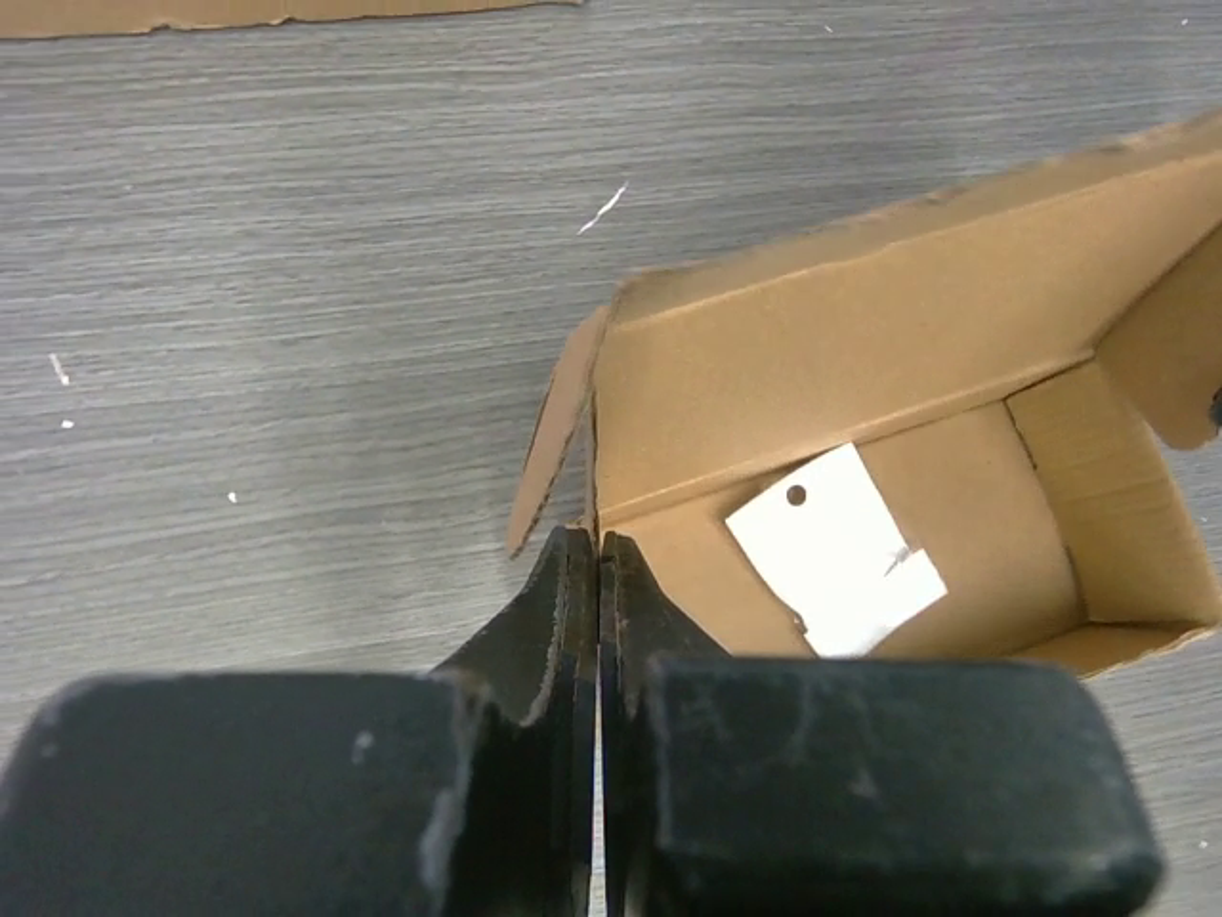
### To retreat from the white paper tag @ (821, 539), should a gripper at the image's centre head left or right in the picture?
left

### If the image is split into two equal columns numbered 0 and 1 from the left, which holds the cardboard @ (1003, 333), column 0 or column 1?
column 1

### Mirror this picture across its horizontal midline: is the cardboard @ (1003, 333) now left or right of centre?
right

